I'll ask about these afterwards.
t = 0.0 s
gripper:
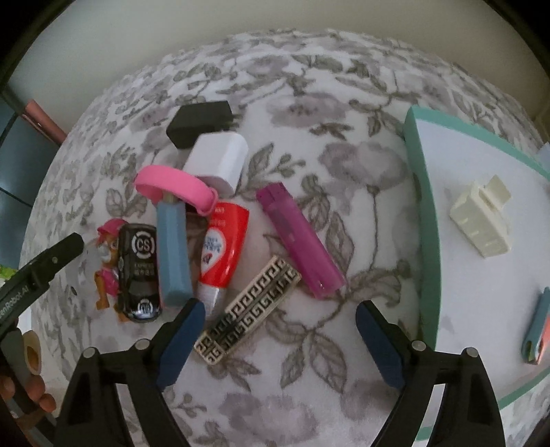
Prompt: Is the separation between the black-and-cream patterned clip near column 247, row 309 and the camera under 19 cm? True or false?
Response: True

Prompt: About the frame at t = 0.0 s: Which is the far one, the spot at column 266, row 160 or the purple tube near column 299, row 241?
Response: The spot at column 266, row 160

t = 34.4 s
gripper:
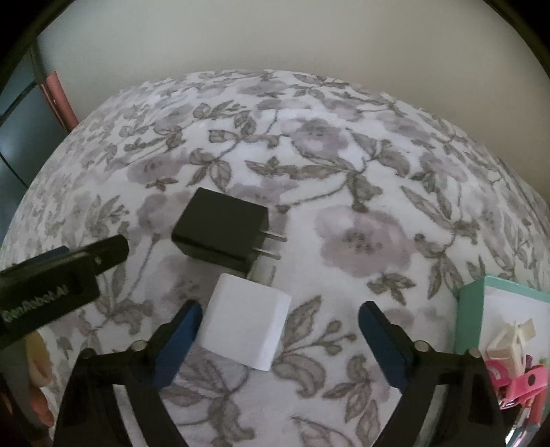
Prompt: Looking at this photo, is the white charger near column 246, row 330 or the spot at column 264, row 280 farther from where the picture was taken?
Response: The spot at column 264, row 280

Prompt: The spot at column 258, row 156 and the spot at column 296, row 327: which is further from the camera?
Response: The spot at column 258, row 156

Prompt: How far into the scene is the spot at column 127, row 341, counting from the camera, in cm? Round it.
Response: Approximately 11 cm

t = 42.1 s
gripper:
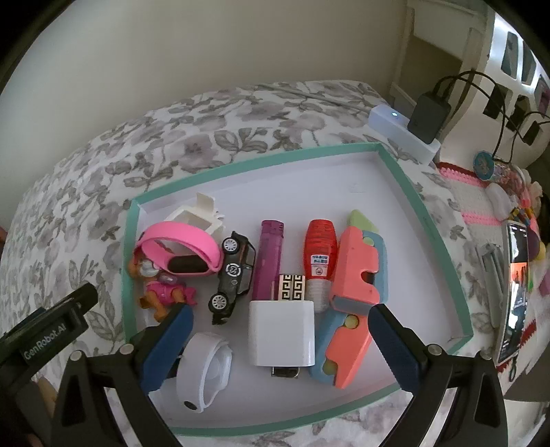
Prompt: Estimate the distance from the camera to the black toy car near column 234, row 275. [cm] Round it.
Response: Approximately 15 cm

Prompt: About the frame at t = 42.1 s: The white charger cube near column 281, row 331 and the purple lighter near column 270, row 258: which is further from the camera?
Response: The purple lighter

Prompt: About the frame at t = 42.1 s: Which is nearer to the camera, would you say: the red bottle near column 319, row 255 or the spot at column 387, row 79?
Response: The red bottle near column 319, row 255

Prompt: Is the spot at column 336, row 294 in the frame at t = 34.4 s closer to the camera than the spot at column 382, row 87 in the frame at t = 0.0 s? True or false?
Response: True

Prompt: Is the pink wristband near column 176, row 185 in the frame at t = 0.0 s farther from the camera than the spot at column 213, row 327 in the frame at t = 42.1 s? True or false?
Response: False

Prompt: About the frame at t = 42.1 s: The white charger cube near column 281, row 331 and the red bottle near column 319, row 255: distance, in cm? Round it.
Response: Approximately 7 cm

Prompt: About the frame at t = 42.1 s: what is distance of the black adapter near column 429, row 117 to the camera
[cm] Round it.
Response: Approximately 18 cm

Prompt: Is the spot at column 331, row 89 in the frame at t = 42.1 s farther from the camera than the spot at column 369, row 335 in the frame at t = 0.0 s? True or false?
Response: True

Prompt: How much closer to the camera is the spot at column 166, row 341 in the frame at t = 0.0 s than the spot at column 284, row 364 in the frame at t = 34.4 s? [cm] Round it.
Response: 4 cm

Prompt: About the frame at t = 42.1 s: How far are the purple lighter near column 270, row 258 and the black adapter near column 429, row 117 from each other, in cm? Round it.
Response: Approximately 26 cm

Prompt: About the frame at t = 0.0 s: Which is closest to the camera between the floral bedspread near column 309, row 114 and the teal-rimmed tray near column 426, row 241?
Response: The teal-rimmed tray

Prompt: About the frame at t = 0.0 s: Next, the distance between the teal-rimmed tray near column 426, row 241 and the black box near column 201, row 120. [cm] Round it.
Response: Approximately 19 cm

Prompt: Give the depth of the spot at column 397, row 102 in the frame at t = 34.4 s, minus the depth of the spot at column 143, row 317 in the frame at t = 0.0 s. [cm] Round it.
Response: 12 cm

